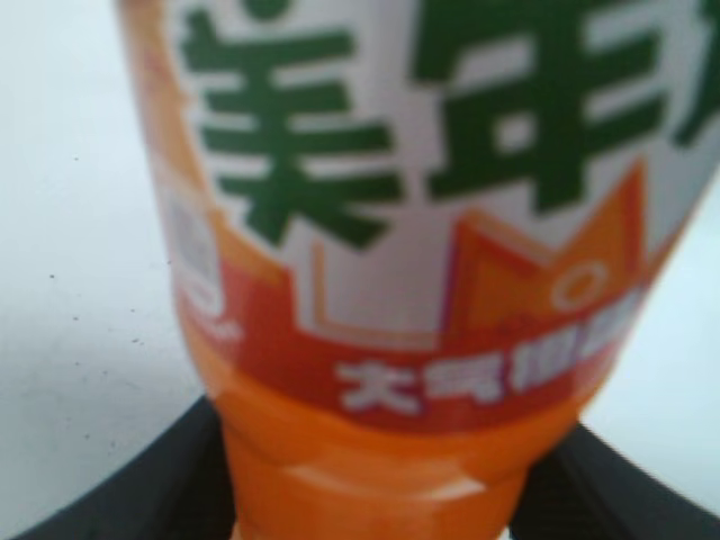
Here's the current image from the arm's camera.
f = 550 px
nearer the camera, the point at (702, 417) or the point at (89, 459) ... the point at (89, 459)
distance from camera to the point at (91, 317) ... 7.9 in
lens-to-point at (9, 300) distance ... 8.1 in
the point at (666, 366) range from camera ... 8.1 in
